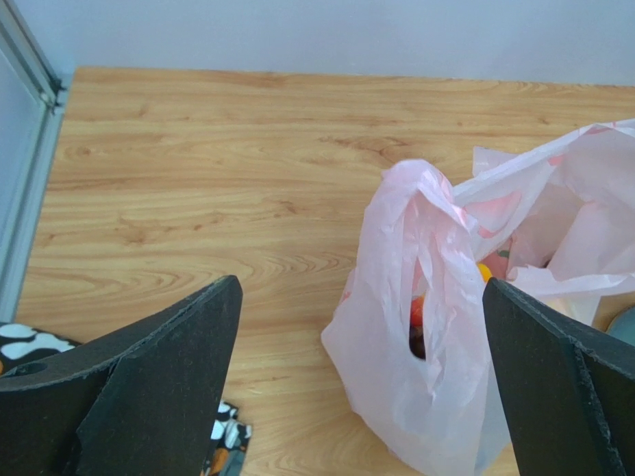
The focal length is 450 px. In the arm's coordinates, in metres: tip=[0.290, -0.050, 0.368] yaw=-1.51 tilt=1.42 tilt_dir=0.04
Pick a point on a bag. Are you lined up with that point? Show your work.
Bag: pixel (581, 214)
Going straight down, the gripper lands at: (313, 430)
Gap right in the image ≈ 0.250 m
Gap up in the image ≈ 0.187 m
Image right, in the arm's axes = (cos(yaw), sin(yaw)) = (cos(-1.51), sin(-1.51)) = (0.061, -0.998)
Image up, in the arm's axes = (-sin(yaw), cos(yaw)) = (0.998, 0.061)
Move = gap right × image right + gap up × image up = 0.250 × (0.061, -0.998) + 0.187 × (0.998, 0.061) = (0.202, -0.238) m
Target = tip + move = (0.290, -0.050) + (0.202, -0.238) = (0.492, -0.288) m
Length of the move = √(0.202² + (-0.238)²) = 0.312 m
Lined up (within 0.02 m)? 0.312 ≥ 0.02, so no
